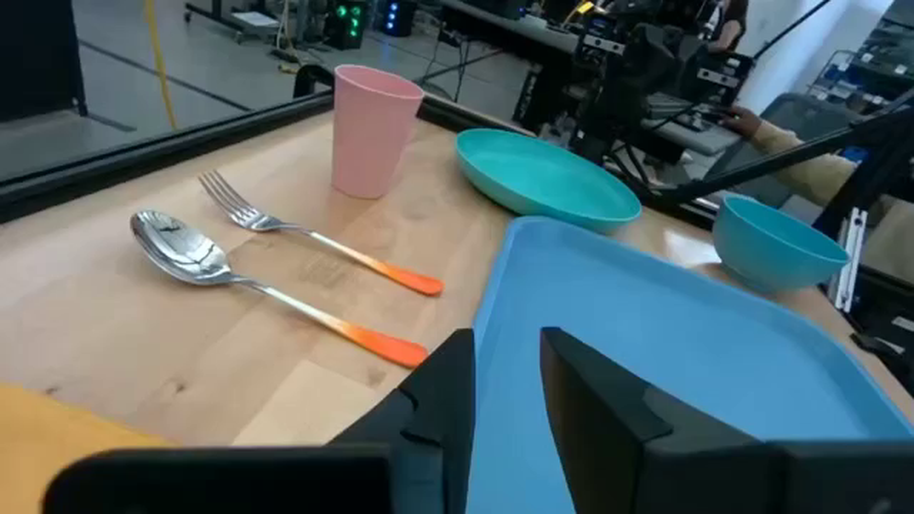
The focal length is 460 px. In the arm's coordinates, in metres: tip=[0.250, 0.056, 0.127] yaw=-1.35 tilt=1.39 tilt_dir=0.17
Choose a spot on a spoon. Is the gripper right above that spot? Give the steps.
Spoon: at (182, 250)
Where the gripper would land: below the picture
Offset right in the picture ~ -0.157 m
Offset up in the picture ~ 0.165 m
Picture right, in the arm's axes = (cos(yaw), sin(yaw)) = (cos(-1.35), sin(-1.35)) = (0.219, -0.976)
Picture up, in the arm's axes = (-sin(yaw), cos(yaw)) = (0.976, 0.219)
Move = offset right * picture right + offset up * picture up = -0.157 * (0.219, -0.976) + 0.165 * (0.976, 0.219) = (0.127, 0.189) m
New position = tip + move = (0.250, 0.056) + (0.127, 0.189) = (0.377, 0.245) m
Distance to move = sqrt(0.127**2 + 0.189**2) = 0.228 m
Lined up (within 0.02 m)? 0.228 >= 0.02, so no
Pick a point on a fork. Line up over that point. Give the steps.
Fork: at (252, 219)
Where the gripper would land: below the picture
Offset right in the picture ~ -0.143 m
Offset up in the picture ~ 0.244 m
Picture right, in the arm's axes = (cos(yaw), sin(yaw)) = (cos(-1.35), sin(-1.35)) = (0.219, -0.976)
Picture up, in the arm's axes = (-sin(yaw), cos(yaw)) = (0.976, 0.219)
Move = offset right * picture right + offset up * picture up = -0.143 * (0.219, -0.976) + 0.244 * (0.976, 0.219) = (0.207, 0.193) m
New position = tip + move = (0.250, 0.056) + (0.207, 0.193) = (0.457, 0.249) m
Distance to move = sqrt(0.207**2 + 0.193**2) = 0.283 m
Lined up to begin with (within 0.02 m)? 0.283 >= 0.02, so no
